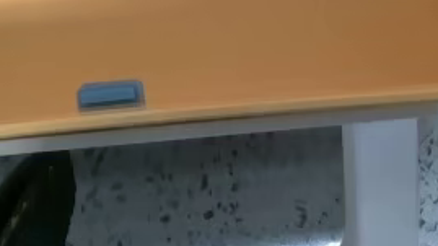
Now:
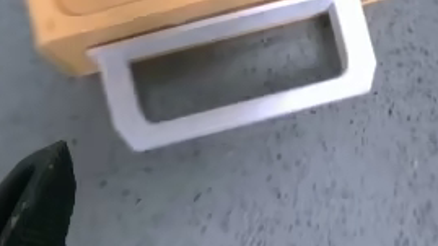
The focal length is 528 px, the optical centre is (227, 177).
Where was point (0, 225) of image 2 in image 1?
on the gripper
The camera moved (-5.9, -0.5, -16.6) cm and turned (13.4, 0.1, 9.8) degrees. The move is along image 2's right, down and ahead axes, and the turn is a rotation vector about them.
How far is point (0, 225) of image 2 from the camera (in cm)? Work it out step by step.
Same point in image 1: it moves with the camera, so can't triangulate
Estimated depth ≈ 9.0 cm
